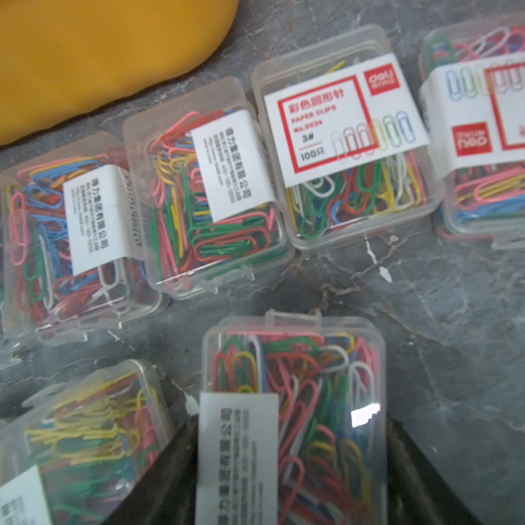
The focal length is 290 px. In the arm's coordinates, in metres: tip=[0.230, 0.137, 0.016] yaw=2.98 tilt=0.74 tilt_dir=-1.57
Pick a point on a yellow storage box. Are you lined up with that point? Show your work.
Yellow storage box: at (15, 68)
Going straight down, the gripper lands at: (292, 429)
Error right in the image: about -0.102 m
Error up in the image: about 0.116 m
Image right, in the arm's axes = (cos(yaw), sin(yaw)) = (cos(2.98), sin(2.98)) = (-0.987, 0.161)
Image up, in the arm's axes = (-sin(yaw), cos(yaw)) = (-0.161, -0.987)
Move = error right * image right + error up * image up = -0.102 * (-0.987, 0.161) + 0.116 * (-0.161, -0.987) = (0.082, -0.131) m
Goal = tip + move = (0.230, 0.137) + (0.082, -0.131) = (0.312, 0.006) m
Distance to move = sqrt(0.082^2 + (-0.131)^2) = 0.155 m
Lined up (within 0.02 m)? 0.155 >= 0.02, so no
